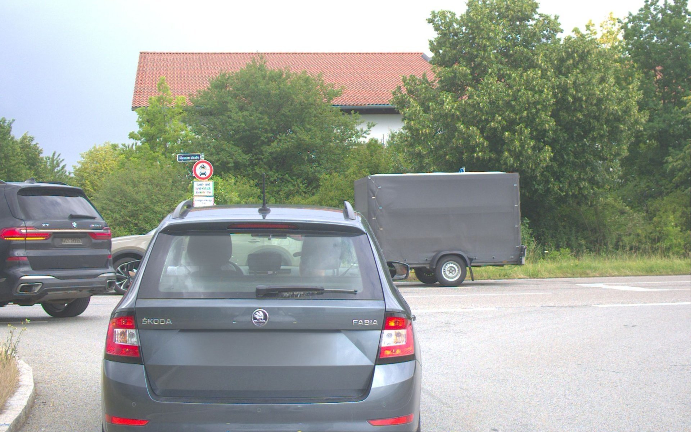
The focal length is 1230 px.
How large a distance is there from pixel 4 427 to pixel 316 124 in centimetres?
3551

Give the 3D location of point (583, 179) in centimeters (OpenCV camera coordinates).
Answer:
(719, -96, 3698)

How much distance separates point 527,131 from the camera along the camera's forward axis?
36.0 m

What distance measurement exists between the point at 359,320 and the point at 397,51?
61033mm

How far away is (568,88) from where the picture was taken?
35.7 metres

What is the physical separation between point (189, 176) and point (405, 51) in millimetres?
26596

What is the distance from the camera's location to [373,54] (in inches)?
2570

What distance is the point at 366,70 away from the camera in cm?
6080

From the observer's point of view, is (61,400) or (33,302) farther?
(33,302)

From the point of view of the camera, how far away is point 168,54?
64.0m

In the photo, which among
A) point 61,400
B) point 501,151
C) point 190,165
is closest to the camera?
point 61,400

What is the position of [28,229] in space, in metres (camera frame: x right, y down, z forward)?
(-3.80, 0.21, 14.93)

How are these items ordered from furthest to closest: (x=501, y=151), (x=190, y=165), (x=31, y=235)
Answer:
(x=190, y=165)
(x=501, y=151)
(x=31, y=235)

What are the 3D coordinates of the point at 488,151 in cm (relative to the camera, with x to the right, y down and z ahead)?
(418, -171, 3541)

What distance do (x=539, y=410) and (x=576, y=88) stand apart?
91.1 feet

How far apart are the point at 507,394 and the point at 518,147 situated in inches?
1027

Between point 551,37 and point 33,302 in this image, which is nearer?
point 33,302

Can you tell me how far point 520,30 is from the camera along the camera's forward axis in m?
37.2

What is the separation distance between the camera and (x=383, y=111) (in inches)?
2107

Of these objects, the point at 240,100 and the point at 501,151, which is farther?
the point at 240,100

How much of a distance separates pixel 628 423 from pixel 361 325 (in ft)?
11.2

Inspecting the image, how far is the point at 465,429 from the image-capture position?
8.11 m

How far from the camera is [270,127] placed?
4295 cm
